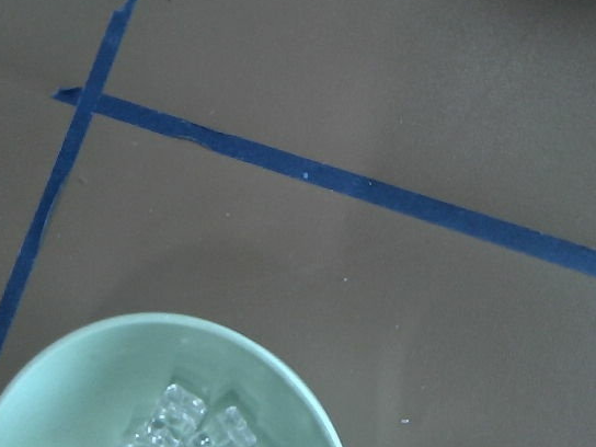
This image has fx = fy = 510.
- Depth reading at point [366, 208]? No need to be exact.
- ~21cm
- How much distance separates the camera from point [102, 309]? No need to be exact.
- ~23cm
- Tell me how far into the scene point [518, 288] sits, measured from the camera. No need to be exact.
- ~20cm
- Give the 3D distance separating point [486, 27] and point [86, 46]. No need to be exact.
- ~19cm
